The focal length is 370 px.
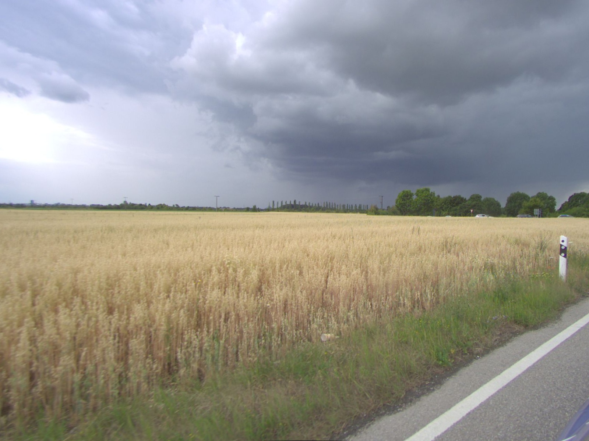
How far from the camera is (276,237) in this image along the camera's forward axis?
7945 mm

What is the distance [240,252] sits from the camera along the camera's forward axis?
5.57 m

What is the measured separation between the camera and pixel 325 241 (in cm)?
784

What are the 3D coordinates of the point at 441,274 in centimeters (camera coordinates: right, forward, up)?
(284, 696, -101)

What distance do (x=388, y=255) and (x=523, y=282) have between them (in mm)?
2631

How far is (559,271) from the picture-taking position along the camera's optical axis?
8.30 m

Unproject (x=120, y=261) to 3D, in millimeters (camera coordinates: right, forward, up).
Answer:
(-2281, 4901, -521)

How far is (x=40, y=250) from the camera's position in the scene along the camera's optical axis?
5596 millimetres

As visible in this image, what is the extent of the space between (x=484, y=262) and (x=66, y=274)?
7664mm

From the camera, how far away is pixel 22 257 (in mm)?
5021

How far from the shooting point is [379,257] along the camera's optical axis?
6679 mm

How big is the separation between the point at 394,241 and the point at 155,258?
5.41 metres

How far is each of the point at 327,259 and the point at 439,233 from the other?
578cm

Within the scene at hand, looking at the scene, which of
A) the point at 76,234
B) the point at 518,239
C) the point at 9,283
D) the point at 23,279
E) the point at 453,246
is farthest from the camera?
the point at 518,239

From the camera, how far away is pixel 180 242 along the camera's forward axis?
680 centimetres

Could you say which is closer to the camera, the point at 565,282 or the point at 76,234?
the point at 565,282

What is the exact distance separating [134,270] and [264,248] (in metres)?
2.59

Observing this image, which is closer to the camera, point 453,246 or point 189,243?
point 189,243

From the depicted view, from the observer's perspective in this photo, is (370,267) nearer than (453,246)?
Yes

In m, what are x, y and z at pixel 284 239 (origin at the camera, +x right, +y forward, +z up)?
(-0.23, 8.06, -0.41)

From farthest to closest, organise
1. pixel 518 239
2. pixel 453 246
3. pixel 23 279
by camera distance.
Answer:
pixel 518 239
pixel 453 246
pixel 23 279

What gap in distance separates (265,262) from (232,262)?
0.56 m

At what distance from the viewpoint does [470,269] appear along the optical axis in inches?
290
